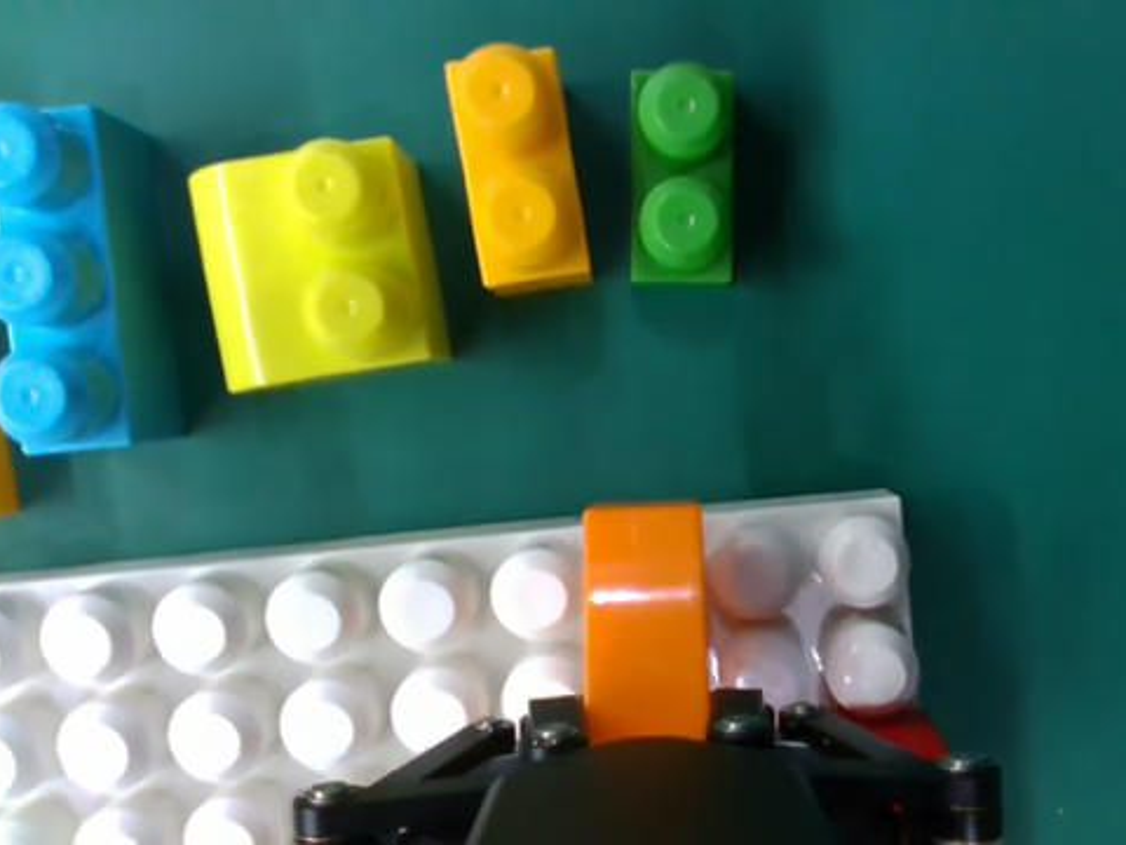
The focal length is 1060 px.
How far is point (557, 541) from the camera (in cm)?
31.9
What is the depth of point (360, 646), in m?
0.32
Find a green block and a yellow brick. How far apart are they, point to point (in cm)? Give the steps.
Green block: pixel (683, 92), depth: about 30.0 cm
Yellow brick: pixel (500, 80), depth: about 28.0 cm
Difference across the image: about 4.9 cm
Depth difference = 30.0 - 28.0 = 2.0 cm
Straight-line distance = sqrt(difference across the image^2 + depth difference^2) = sqrt(4.9^2 + 2.0^2) = 5.3 cm
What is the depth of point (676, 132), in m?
0.30
